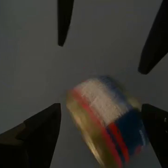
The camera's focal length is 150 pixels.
Centering the claw on the tin seen at column 105, row 122 means moving it 0.1 cm right and 0.4 cm down.
